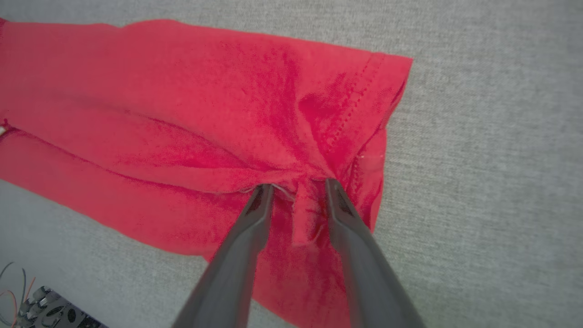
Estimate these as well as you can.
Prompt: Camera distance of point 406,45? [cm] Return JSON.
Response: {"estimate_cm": 11.1}

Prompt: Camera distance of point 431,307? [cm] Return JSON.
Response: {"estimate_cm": 9.7}

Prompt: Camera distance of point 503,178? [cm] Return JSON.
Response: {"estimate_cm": 9.5}

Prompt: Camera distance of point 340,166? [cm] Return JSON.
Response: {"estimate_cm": 10.7}

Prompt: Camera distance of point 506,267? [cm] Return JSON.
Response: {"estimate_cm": 9.2}

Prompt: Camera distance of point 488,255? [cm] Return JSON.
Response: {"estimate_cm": 9.4}

